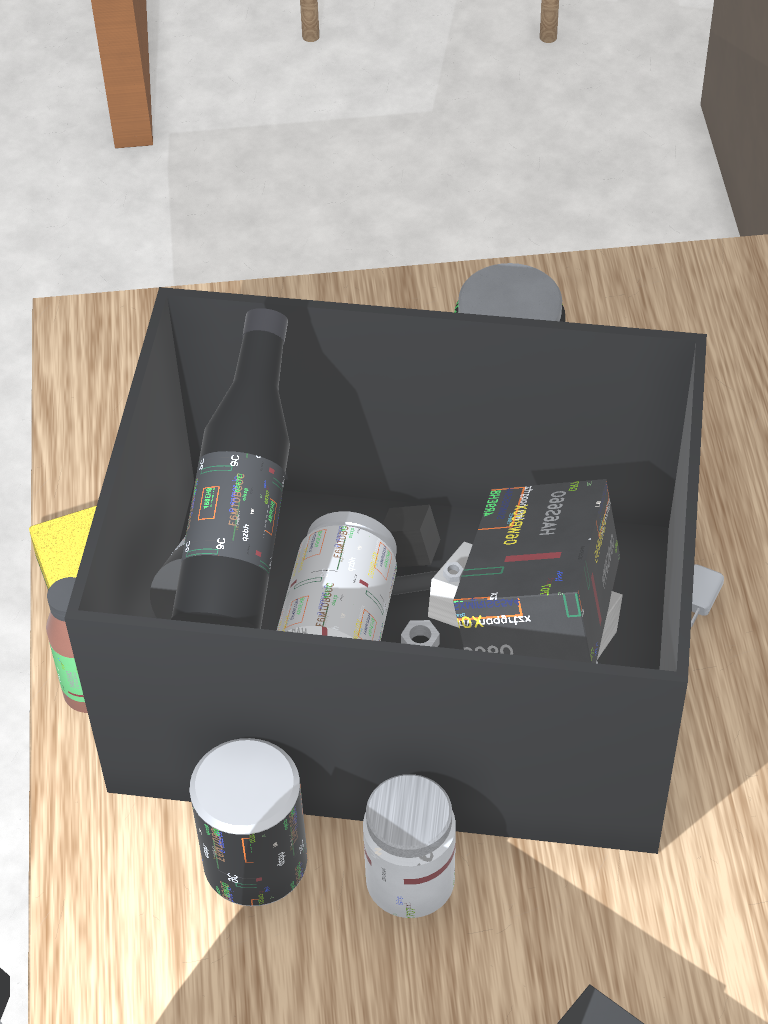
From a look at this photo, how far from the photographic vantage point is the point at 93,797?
1.486 m

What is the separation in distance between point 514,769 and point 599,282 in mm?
569

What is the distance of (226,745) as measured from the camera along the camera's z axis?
1383mm

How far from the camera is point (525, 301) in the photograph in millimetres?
1593

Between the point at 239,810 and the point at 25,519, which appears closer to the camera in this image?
the point at 239,810

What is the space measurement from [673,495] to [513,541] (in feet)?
0.686

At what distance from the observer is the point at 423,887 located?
1.383 m

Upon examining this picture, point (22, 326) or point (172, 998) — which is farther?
point (22, 326)

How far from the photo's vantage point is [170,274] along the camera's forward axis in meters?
2.947

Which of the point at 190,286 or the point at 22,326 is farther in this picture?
the point at 22,326

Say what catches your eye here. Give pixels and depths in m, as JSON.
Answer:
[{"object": "can", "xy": [249, 821], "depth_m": 1.346}]

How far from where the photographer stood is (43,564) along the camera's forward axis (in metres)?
1.573

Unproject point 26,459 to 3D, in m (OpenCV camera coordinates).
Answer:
(-0.479, -0.070, 2.736)

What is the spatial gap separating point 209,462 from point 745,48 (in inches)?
66.61

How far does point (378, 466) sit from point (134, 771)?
1.059 ft

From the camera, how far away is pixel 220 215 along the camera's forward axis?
118.93 inches

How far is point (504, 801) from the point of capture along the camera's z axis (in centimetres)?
142.1

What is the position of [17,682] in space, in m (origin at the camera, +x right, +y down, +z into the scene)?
(-0.452, 0.210, 2.514)
